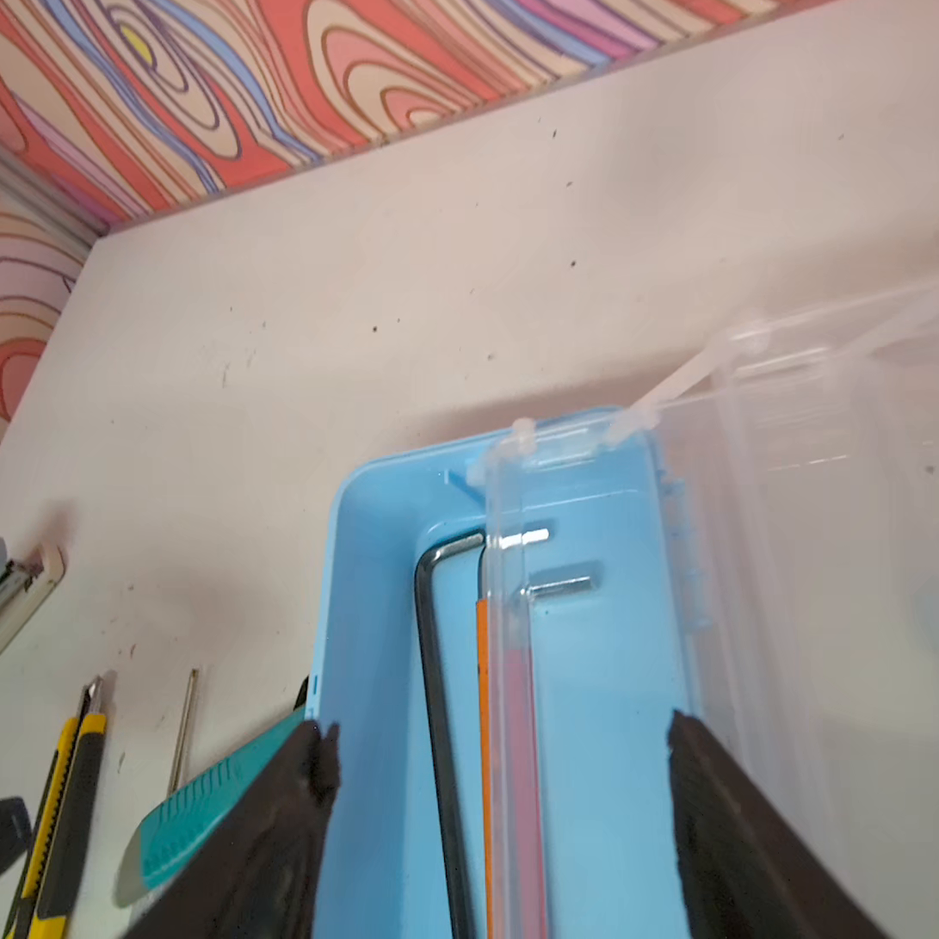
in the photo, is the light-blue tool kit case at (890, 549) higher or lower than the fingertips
The light-blue tool kit case at (890, 549) is higher in the photo.
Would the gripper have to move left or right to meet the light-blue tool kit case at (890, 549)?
Right, I think.
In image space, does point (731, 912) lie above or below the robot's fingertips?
In the camera image, point (731, 912) is below the robot's fingertips.
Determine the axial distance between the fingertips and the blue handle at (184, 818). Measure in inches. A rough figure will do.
The blue handle at (184, 818): 5 in.
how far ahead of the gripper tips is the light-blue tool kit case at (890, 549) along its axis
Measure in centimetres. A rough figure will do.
About 13 cm, forward only.
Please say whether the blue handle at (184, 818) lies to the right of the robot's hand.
No
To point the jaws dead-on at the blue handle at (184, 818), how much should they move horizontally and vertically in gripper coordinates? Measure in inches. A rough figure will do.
Shift 6 in left and 9 in down.
